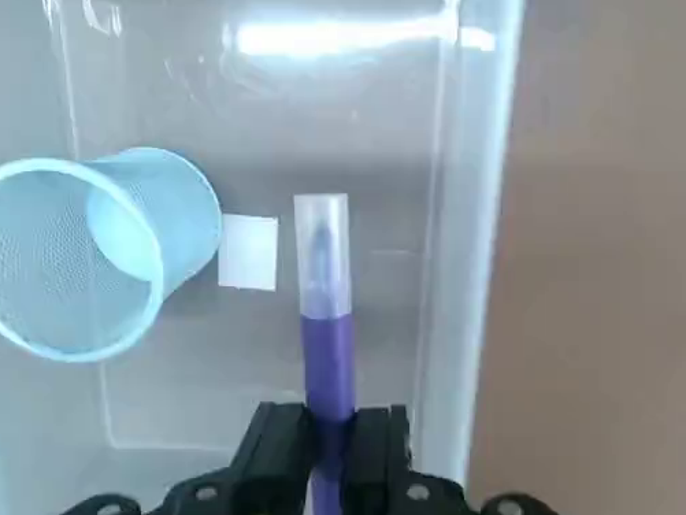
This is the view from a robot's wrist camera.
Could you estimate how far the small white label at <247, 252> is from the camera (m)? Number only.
0.323
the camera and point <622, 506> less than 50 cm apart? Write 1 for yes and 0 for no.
1
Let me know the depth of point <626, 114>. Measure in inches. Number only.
11.4
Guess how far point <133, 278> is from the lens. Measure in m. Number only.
0.333
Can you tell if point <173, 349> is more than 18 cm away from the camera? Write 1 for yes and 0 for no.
1
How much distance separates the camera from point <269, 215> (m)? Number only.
0.317
